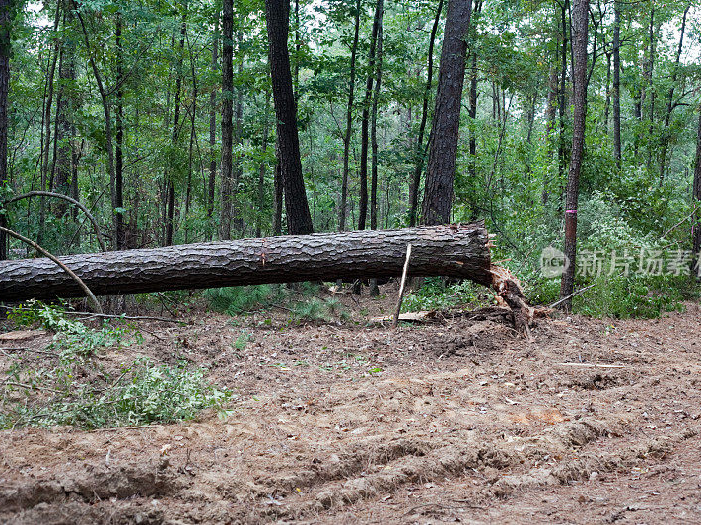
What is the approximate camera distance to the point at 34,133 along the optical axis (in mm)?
18617

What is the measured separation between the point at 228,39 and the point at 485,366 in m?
8.54

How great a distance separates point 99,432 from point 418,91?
11800mm

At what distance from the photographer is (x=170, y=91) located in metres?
14.4

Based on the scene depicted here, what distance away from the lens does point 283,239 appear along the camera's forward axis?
8145mm

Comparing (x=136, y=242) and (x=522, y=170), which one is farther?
(x=522, y=170)

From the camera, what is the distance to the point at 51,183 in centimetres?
1184

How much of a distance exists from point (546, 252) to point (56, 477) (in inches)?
367

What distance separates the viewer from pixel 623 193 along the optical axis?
11.7 metres

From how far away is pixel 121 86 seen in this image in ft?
35.4

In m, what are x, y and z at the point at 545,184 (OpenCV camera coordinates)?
(4.56, -1.82, 12.97)

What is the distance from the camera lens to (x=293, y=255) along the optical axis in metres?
7.90

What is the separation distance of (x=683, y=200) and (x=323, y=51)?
969cm

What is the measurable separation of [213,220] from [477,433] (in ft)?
33.0

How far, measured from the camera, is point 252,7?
14.6 metres

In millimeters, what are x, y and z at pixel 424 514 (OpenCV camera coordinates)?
(401, 1368, 3030)

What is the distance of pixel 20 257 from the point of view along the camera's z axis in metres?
11.6

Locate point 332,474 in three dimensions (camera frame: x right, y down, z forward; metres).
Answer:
(-0.11, 1.35, 3.57)

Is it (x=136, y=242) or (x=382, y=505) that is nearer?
(x=382, y=505)

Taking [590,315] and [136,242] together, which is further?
[136,242]

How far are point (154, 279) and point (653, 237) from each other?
349 inches

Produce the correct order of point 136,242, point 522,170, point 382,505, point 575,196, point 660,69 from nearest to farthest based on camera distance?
point 382,505, point 575,196, point 136,242, point 522,170, point 660,69

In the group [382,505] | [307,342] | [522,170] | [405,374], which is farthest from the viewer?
[522,170]
